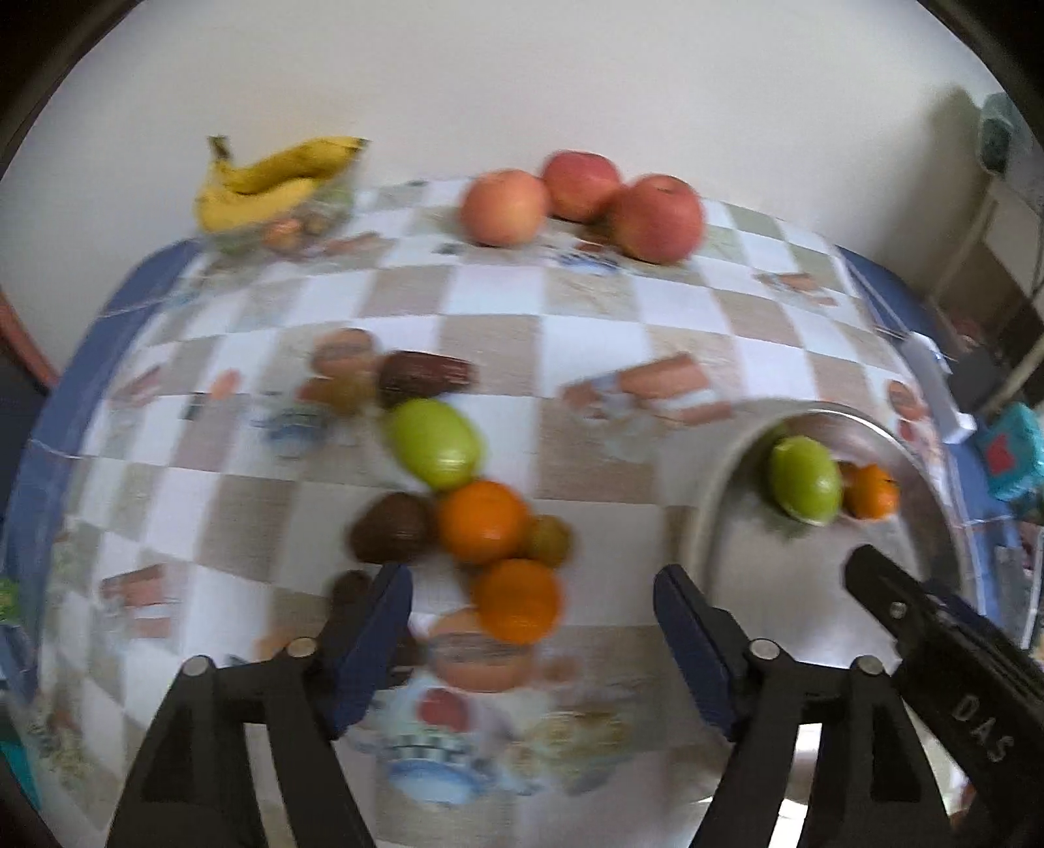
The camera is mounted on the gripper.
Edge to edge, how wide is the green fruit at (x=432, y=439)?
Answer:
approximately 35mm
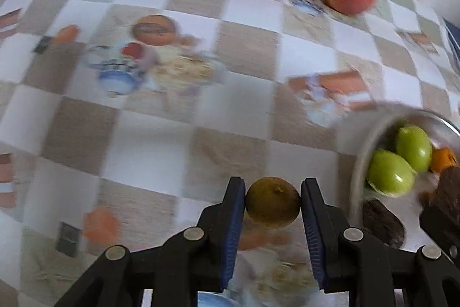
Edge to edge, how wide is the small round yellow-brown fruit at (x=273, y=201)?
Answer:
approximately 25mm
